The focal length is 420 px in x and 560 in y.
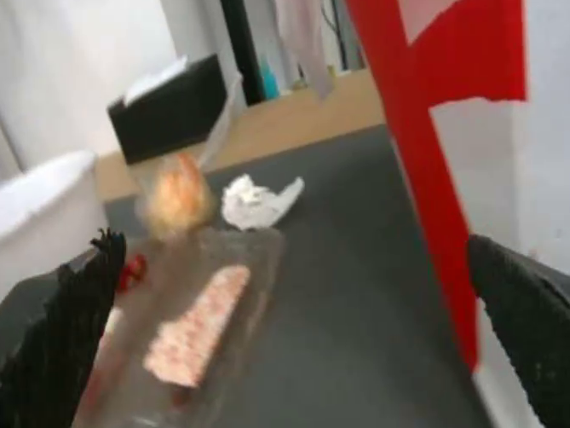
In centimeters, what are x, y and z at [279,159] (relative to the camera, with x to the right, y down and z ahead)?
(-0.8, -5.8, 60.1)

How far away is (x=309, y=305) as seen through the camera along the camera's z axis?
32.8 cm

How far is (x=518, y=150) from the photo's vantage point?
5.71 inches

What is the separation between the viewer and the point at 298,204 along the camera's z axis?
1.536 feet

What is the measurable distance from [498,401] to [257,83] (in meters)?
0.896

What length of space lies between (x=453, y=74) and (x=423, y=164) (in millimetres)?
39

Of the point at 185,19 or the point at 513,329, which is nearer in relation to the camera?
the point at 513,329

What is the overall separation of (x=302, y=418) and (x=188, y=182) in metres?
0.297

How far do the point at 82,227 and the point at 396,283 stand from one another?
14.19 inches

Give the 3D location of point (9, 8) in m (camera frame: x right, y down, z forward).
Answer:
(-0.633, -0.353, 0.943)

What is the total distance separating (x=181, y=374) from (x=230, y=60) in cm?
90.7

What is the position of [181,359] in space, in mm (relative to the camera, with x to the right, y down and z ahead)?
(-78, 82, 306)

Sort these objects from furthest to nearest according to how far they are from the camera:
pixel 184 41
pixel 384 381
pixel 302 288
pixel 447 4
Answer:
pixel 184 41, pixel 302 288, pixel 384 381, pixel 447 4

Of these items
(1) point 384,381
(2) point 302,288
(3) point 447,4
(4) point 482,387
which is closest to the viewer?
(3) point 447,4

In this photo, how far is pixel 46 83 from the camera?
39.10 inches

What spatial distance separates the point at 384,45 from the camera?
18.9cm

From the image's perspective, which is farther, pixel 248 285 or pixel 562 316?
pixel 248 285

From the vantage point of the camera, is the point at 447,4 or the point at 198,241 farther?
the point at 198,241

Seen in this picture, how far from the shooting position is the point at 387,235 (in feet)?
1.205

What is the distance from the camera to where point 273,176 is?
0.557 meters

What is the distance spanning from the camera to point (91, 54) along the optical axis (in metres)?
0.930

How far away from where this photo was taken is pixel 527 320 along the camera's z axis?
3.95 inches

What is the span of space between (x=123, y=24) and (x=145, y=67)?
0.077 metres
